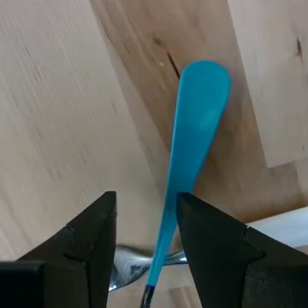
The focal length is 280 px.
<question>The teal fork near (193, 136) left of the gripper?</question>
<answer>No</answer>
